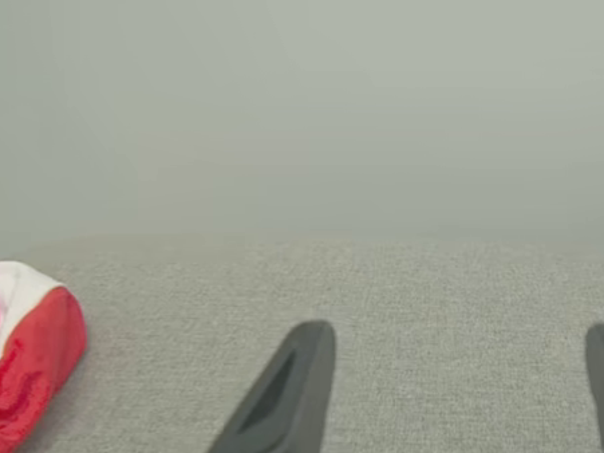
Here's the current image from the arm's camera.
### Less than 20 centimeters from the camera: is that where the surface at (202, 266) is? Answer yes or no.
No

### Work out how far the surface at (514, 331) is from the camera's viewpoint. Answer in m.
About 0.324 meters

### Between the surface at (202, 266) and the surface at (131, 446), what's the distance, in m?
About 0.171 meters

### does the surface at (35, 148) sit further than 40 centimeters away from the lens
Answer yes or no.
Yes

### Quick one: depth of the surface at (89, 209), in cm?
About 88.6 centimeters

